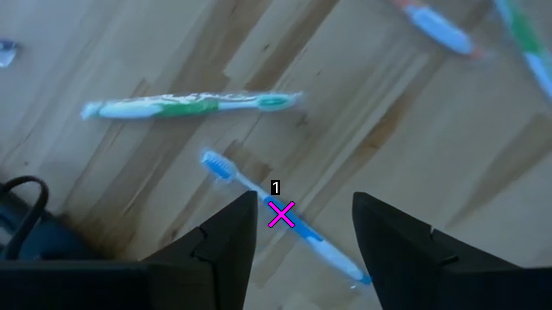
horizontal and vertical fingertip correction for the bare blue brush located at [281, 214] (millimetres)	left: 8, down: 76
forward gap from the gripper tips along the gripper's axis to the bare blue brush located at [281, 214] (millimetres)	117
